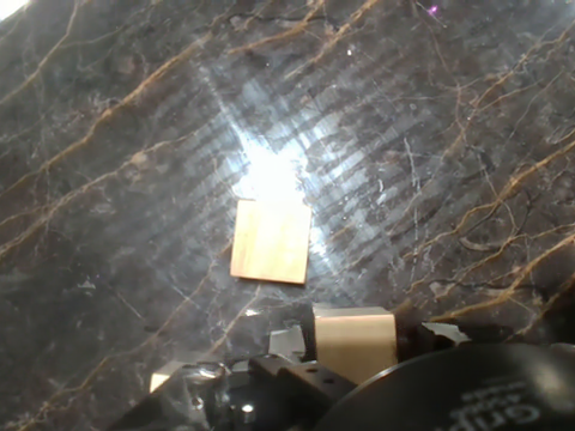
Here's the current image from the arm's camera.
Of the surface at (97, 145) and the light-tan wooden block at pixel (353, 341), the one sitting further away is the surface at (97, 145).
The 3D distance between the surface at (525, 225) and the light-tan wooden block at pixel (353, 341) comes to 9.3 centimeters.
The surface at (195, 303) sits 23.5 centimeters from the camera.
The depth at the surface at (326, 98) is 24.2 centimeters.
The estimated depth of the surface at (525, 225) from the camera is 23.6 centimeters.
